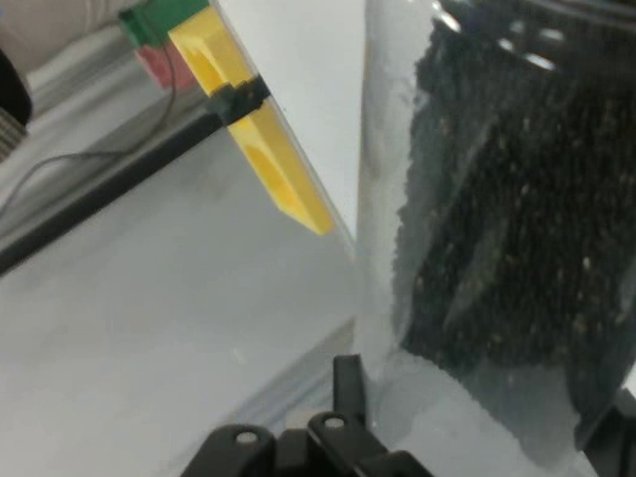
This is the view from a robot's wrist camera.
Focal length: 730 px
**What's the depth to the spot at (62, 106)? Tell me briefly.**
It's roughly 2.41 m from the lens.

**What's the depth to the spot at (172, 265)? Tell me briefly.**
It's roughly 1.35 m from the lens.

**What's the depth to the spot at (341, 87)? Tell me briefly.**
It's roughly 0.52 m from the lens.

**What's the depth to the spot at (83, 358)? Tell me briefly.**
It's roughly 1.23 m from the lens.

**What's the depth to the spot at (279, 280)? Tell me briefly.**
It's roughly 1.20 m from the lens.

